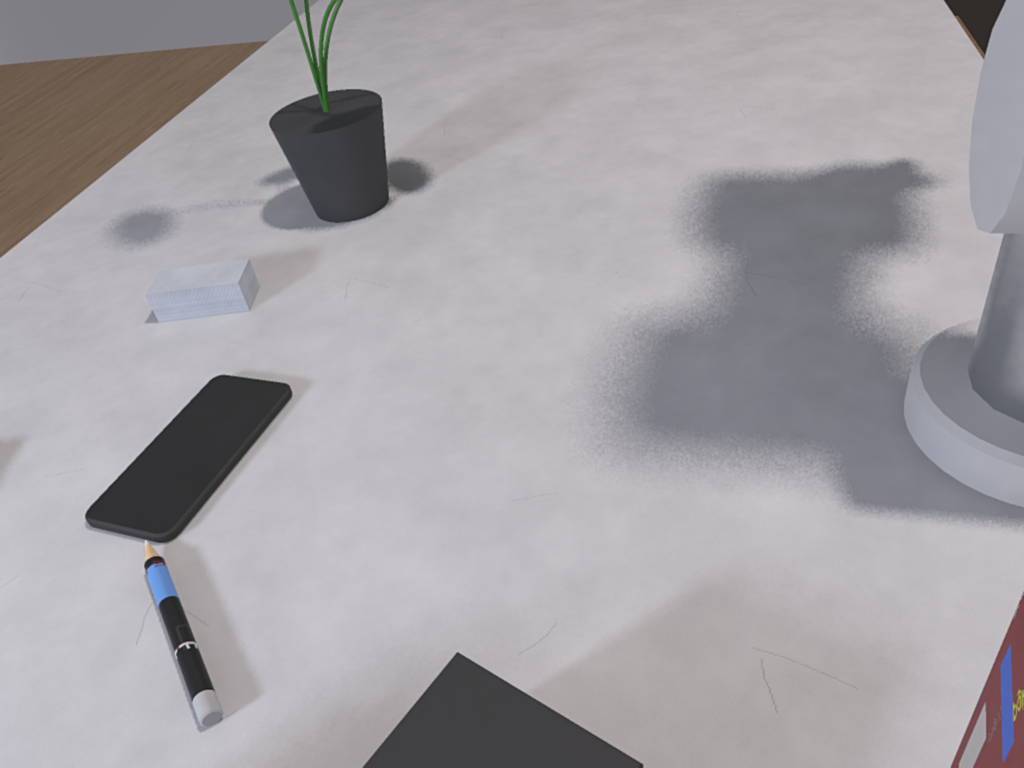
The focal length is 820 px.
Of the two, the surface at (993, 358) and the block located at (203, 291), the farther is the block located at (203, 291).
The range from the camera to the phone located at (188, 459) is 21.6 inches.
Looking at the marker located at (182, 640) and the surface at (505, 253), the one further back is the surface at (505, 253).
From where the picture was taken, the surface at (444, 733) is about 12.6 inches away.
